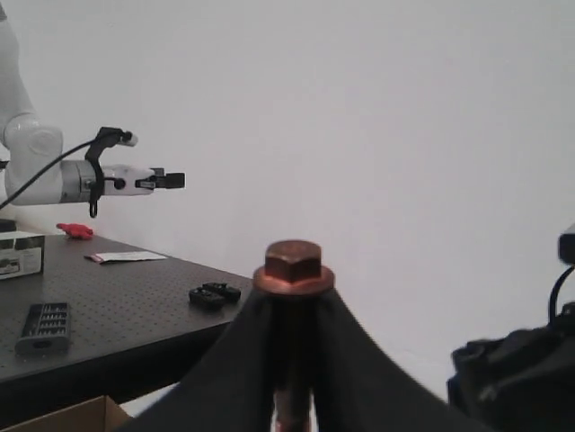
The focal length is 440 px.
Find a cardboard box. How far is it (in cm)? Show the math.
Location: (21, 247)
Opposite edges: (22, 231), (22, 274)
Size in pixels = 274 - 231 = 43 px
Physical size ~ 10.0 cm
Depth = focal length * physical size / size in pixels = 440 * 10.0 / 43 = 102.3 cm
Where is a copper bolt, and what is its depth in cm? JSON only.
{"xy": [292, 272], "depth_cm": 10.0}
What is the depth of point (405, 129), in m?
0.867
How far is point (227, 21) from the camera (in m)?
1.137
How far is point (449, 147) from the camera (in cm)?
81.6
